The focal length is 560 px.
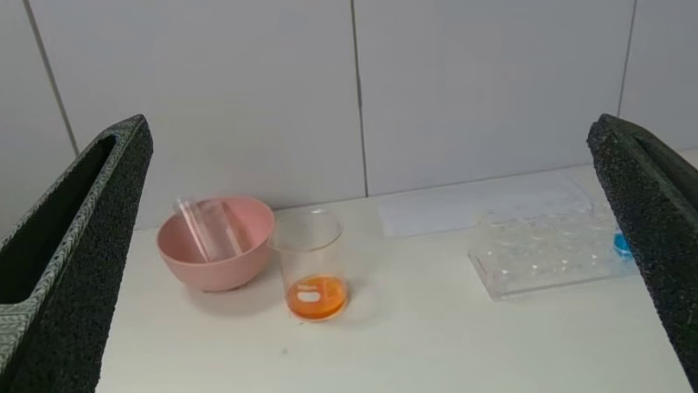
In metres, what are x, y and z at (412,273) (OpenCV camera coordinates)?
(0.077, 0.093, 0.701)

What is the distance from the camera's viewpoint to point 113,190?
98mm

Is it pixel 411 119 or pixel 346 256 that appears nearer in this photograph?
pixel 346 256

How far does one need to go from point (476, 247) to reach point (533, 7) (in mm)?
331

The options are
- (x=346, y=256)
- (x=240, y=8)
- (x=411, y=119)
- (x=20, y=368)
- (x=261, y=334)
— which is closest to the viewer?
(x=20, y=368)

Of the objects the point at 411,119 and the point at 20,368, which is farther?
the point at 411,119

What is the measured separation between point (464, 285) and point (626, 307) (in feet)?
0.57

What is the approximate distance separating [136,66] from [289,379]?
0.43m

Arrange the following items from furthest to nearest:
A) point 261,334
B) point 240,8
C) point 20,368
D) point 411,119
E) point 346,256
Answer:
point 411,119 → point 346,256 → point 240,8 → point 261,334 → point 20,368

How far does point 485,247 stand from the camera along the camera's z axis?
2.382 ft

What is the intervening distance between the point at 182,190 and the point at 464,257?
1.360ft

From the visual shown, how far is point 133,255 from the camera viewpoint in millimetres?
772

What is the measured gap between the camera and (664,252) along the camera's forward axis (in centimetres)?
9.7

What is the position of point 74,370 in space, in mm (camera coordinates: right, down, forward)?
(-41, 26, 83)

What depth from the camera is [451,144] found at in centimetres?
84.4

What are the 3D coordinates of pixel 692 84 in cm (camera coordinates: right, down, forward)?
(52.0, -17.0, 84.7)

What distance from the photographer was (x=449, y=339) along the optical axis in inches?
24.21

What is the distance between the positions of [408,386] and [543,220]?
0.31 m

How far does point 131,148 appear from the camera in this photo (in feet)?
0.35

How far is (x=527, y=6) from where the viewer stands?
0.74 m

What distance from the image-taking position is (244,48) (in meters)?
0.72

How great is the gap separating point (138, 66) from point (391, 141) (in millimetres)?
368

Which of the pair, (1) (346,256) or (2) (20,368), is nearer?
(2) (20,368)
